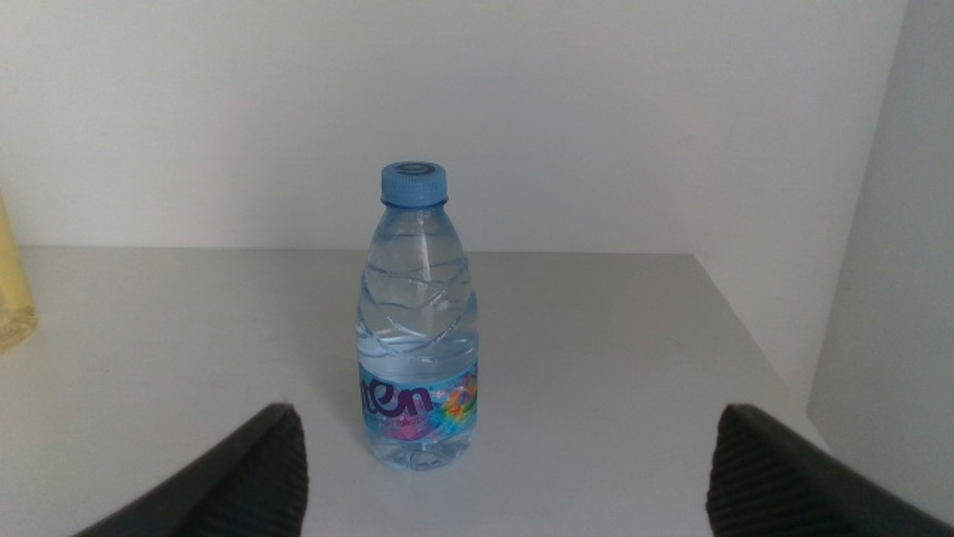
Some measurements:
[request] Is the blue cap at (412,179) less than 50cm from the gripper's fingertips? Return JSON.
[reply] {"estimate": true}
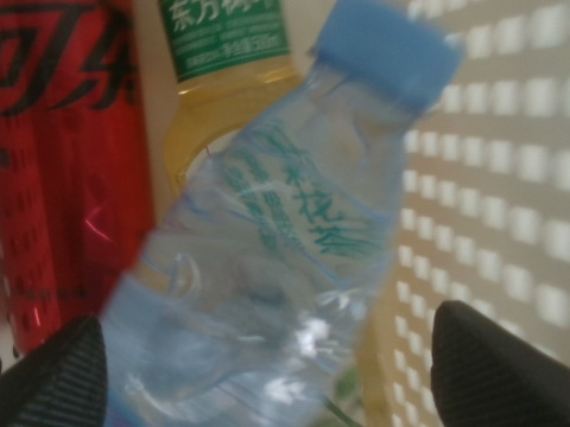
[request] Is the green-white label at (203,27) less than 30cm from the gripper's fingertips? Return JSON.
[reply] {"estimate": true}
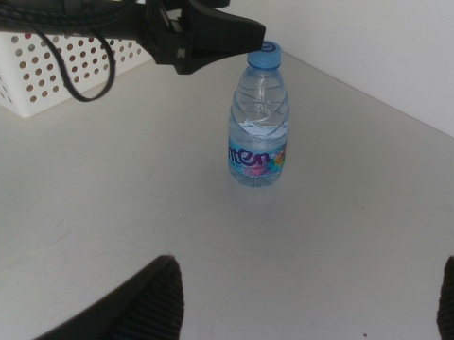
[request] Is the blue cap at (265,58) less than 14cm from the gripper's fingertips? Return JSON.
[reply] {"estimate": false}
